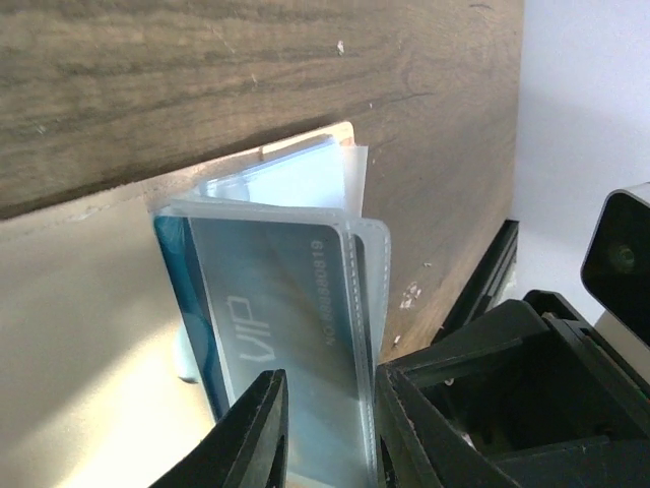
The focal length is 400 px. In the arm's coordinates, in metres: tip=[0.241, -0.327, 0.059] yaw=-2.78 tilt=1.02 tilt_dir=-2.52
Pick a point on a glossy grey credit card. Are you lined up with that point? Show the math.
Glossy grey credit card: pixel (274, 275)
Where the gripper would land if it went straight down: (238, 360)
Error right in the image ≈ -0.001 m
Error up in the image ≈ 0.027 m
Image right, in the arm's axes = (cos(yaw), sin(yaw)) = (cos(-2.78), sin(-2.78)) = (-0.935, -0.354)
Image up, in the arm's axes = (-sin(yaw), cos(yaw)) = (0.354, -0.935)
Move = error right × image right + error up × image up = -0.001 × (-0.935, -0.354) + 0.027 × (0.354, -0.935) = (0.010, -0.025) m
Goal = tip + move = (0.241, -0.327) + (0.010, -0.025) = (0.251, -0.352) m
Length of the move = √(0.010² + (-0.025)²) = 0.027 m
Lined up (within 0.02 m)? 0.027 ≥ 0.02, so no
